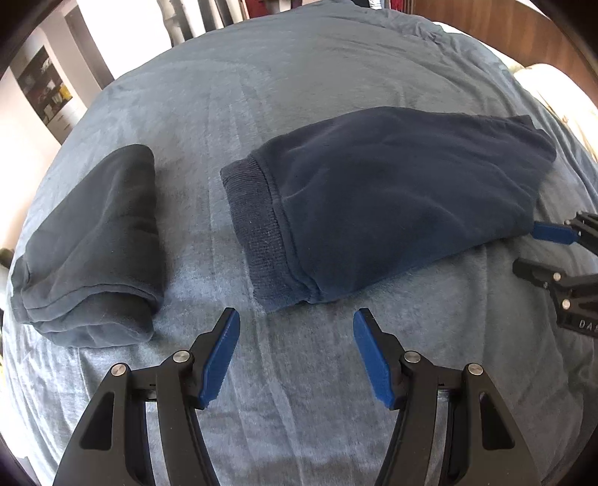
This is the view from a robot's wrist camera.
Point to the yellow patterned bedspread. The camera can't see the yellow patterned bedspread from here.
What is the direct line distance between the spot at pixel column 335, row 333 and the spot at pixel column 245, row 77? Answer in centimetres. roughly 40.5 cm
distance from camera to the blue-grey bedspread located at column 299, row 111? Answer in centimetres. roughly 23.8 cm
